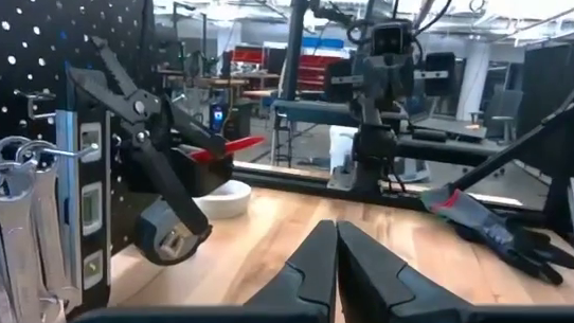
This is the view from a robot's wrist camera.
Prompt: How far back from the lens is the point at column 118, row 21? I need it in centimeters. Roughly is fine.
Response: That's 39cm.

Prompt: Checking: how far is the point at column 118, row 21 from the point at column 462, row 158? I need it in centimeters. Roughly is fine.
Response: Straight line: 100cm.

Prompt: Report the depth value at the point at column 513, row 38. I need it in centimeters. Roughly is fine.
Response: Looks like 416cm.

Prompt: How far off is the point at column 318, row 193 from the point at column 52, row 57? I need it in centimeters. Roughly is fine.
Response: Around 52cm, point to point.

